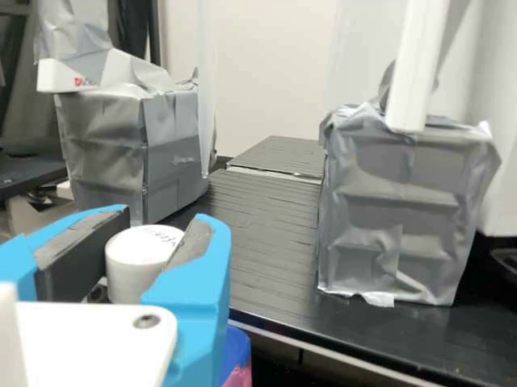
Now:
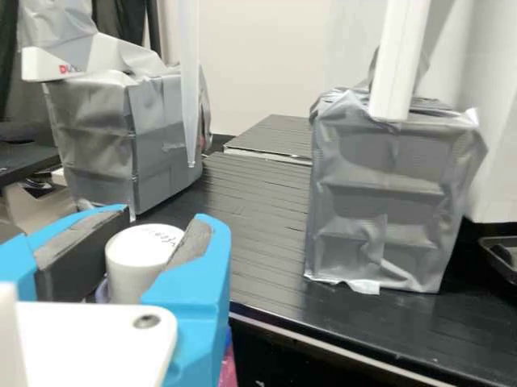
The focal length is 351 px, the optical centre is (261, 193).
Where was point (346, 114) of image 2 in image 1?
[364, 125]
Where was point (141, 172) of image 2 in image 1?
[151, 185]
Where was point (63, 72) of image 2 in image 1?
[78, 84]
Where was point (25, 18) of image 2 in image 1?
[44, 31]
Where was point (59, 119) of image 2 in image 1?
[70, 131]
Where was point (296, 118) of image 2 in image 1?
[297, 140]
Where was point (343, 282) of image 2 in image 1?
[357, 295]
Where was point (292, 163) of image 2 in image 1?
[295, 181]
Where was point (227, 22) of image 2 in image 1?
[227, 47]
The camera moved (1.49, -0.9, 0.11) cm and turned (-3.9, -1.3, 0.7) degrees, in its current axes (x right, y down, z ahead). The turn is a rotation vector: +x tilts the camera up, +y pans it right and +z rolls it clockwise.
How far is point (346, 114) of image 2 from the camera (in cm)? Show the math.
Same point in image 1: (364, 125)
Lens distortion: small
With the camera's turn undone = (364, 125) rotated by (3.9, 1.3, -0.7) degrees = (373, 98)
Disparity in x = 373 - 346 = 27 px
Pixels from centre = 373 - 261 = 112 px
Depth = (focal length * move right - pixels from centre * move ahead) / disparity = (351 * 1.49 - 112 * 0.11) / 27 = (522.99 - 12.32) / 27 = 510.67 / 27 = 18.9 cm
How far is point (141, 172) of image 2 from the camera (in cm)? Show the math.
Same point in image 1: (151, 185)
Lens distortion: small
With the camera's turn undone = (151, 185) rotated by (3.9, 1.3, -0.7) degrees = (159, 162)
Disparity in x = 159 - 141 = 18 px
Pixels from centre = 159 - 261 = -102 px
Depth = (focal length * move right - pixels from centre * move ahead) / disparity = (351 * 1.49 - (-102) * 0.11) / 18 = (522.99 - (-11.22)) / 18 = 534.21 / 18 = 29.7 cm
